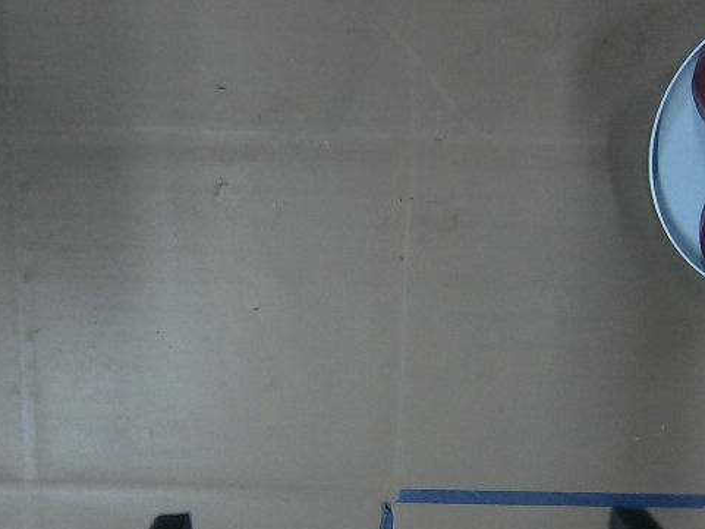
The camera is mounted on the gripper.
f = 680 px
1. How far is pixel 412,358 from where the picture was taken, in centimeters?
44.9 cm.
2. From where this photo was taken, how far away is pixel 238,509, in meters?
0.461 m.
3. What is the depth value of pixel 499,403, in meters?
0.454 m.
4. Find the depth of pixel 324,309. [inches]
17.5 in.
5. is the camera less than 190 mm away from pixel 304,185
Nope.
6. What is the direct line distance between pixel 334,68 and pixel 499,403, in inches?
9.6 in.
